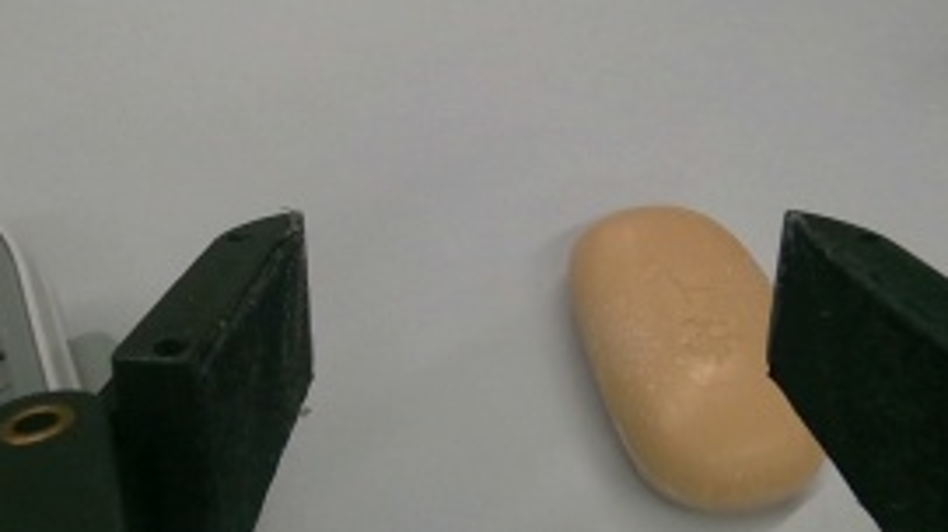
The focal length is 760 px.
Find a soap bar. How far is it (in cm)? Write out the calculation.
Pixel: (669, 285)
Edges: (642, 208), (736, 509)
Size in the image = √((736 − 642)² + (509 − 208)²) = 315 px
Real size ≈ 8.7 cm
Distance from the camera = focal length × real size ÷ size in the image = 760 × 8.7 ÷ 315 = 21.0 cm
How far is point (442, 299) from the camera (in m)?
0.232
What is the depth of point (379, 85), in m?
0.294
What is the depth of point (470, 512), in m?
0.191
